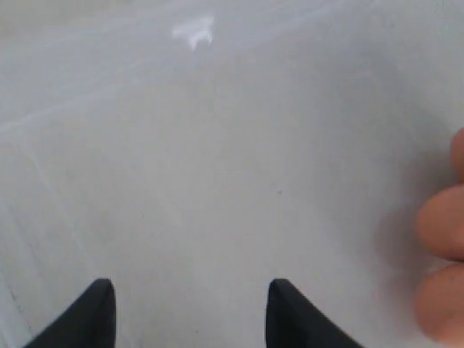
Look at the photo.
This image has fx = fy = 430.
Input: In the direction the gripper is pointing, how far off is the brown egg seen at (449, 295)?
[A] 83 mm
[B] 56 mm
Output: A
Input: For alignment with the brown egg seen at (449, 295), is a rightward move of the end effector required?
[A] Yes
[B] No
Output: A
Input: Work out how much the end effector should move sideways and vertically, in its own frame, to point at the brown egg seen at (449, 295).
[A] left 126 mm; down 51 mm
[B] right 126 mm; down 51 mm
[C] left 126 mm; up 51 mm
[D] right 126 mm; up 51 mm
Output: B
